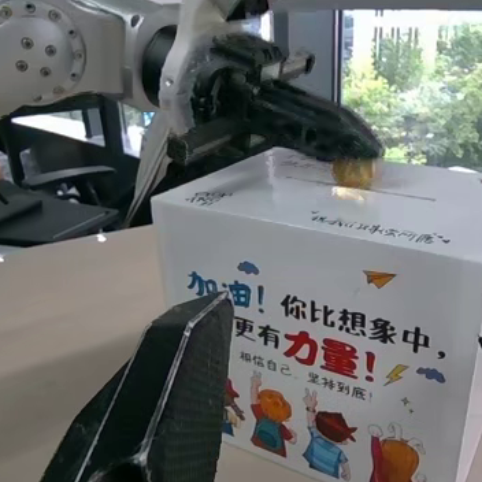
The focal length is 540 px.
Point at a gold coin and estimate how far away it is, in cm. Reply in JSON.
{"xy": [353, 170], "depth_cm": 28.1}
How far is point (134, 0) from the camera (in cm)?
31.4
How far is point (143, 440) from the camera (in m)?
0.062
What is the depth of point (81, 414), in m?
0.068
